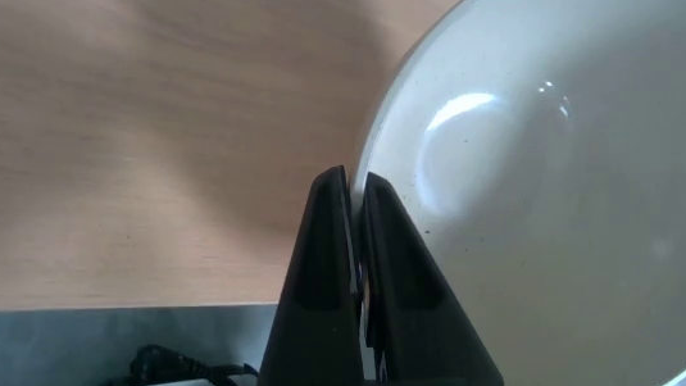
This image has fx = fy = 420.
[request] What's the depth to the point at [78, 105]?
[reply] Approximately 0.130 meters.
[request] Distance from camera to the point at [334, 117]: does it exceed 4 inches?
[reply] Yes.
